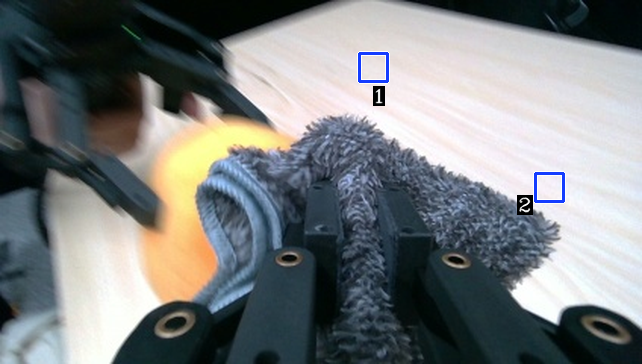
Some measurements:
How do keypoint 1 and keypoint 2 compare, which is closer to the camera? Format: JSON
{"answer": "keypoint 2"}
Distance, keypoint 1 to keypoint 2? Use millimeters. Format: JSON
{"answer_mm": 262}
